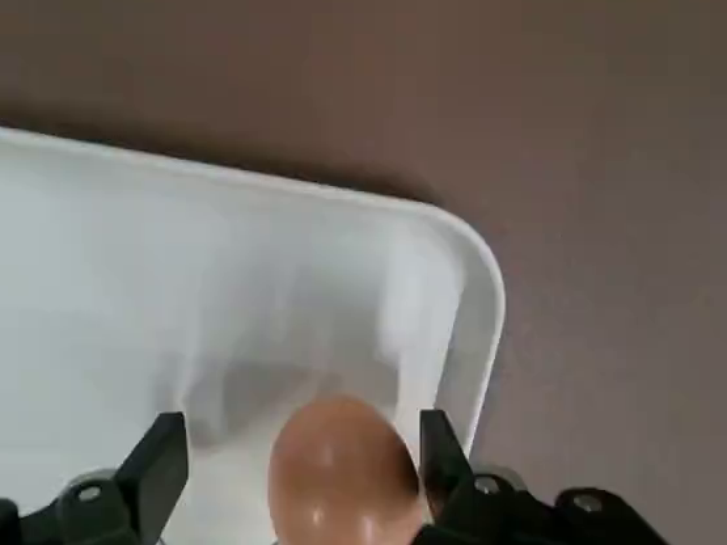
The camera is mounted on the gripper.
Want to know: the egg or the tray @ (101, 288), nearer the gripper tips? the egg
